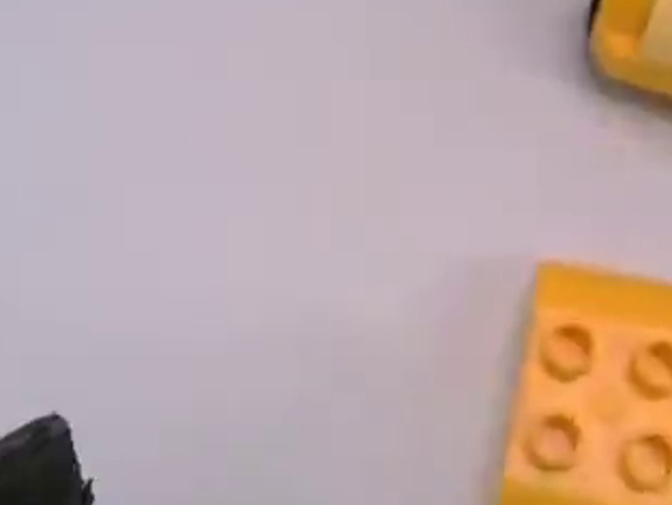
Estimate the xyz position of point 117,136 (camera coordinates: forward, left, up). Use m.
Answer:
(0.207, 0.051, 0.028)

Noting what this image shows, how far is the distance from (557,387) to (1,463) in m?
0.09

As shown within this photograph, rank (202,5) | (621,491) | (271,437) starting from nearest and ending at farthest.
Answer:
(621,491) → (271,437) → (202,5)

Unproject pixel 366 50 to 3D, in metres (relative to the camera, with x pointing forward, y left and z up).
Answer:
(0.208, -0.007, 0.050)

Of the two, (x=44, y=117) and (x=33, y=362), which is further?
(x=44, y=117)

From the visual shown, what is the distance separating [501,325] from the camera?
17.3 centimetres

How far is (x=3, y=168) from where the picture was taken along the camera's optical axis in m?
0.21

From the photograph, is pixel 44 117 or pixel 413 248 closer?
pixel 413 248

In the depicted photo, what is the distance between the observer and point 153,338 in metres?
0.18

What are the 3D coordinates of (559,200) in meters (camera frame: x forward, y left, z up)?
(0.183, -0.050, 0.011)

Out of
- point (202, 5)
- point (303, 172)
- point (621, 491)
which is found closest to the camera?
point (621, 491)

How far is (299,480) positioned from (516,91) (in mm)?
99

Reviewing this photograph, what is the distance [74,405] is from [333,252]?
59mm

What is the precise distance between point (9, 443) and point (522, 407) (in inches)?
3.25

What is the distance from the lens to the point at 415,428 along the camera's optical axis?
0.550 ft

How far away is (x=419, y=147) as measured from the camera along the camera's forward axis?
0.19m

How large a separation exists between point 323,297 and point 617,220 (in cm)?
6.6

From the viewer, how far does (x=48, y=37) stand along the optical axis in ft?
0.73

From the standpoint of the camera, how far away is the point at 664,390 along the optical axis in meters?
0.14

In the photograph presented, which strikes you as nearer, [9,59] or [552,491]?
[552,491]

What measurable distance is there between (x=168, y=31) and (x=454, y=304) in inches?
4.08

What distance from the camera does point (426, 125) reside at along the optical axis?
0.20 meters

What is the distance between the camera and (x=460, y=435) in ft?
0.54
